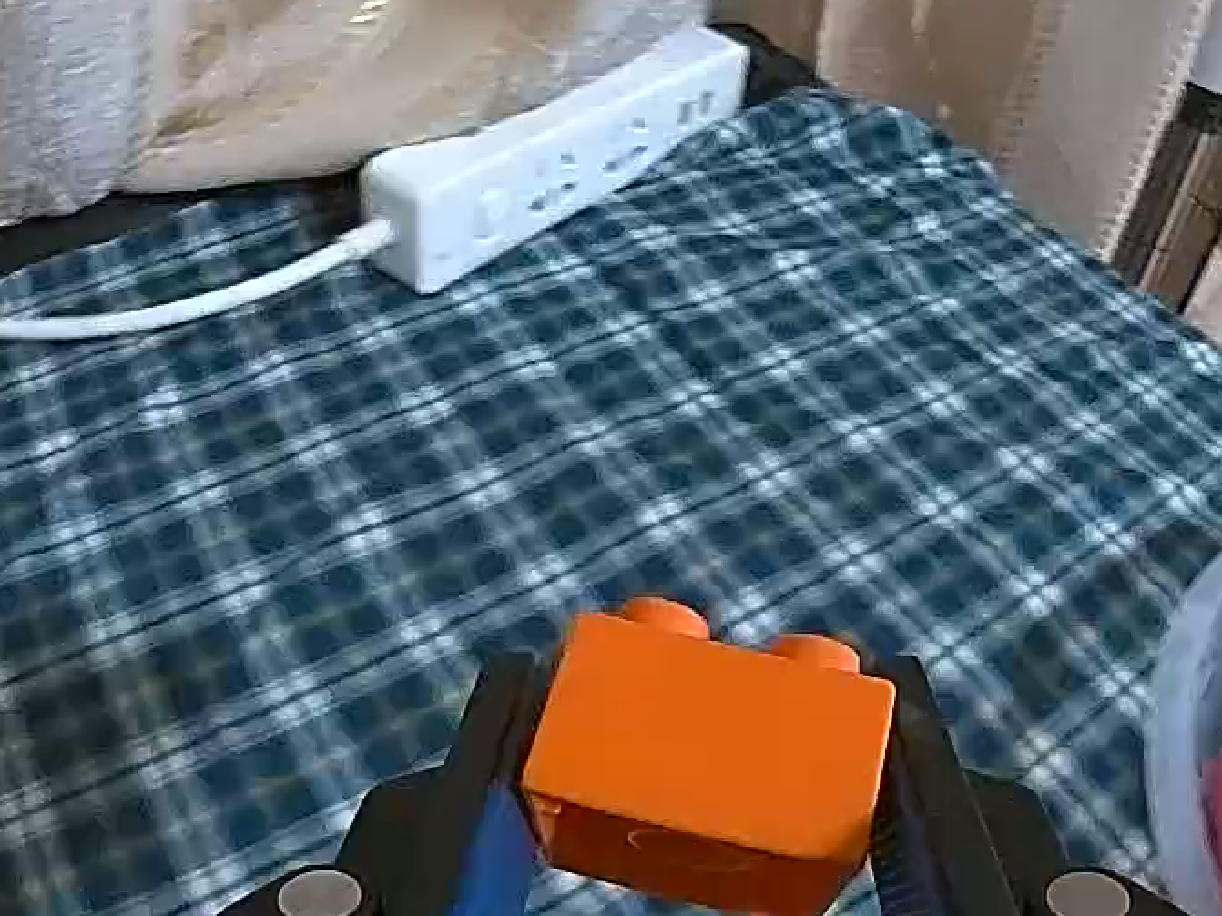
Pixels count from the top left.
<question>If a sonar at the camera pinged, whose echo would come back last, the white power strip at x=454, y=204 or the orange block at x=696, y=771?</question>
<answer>The white power strip.</answer>
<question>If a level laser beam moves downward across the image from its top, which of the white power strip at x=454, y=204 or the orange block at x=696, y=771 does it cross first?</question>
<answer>The white power strip.</answer>
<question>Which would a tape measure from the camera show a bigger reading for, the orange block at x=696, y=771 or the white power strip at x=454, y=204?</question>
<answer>The white power strip.</answer>
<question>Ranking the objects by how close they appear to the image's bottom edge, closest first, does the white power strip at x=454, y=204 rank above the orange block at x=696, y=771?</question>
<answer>No.</answer>
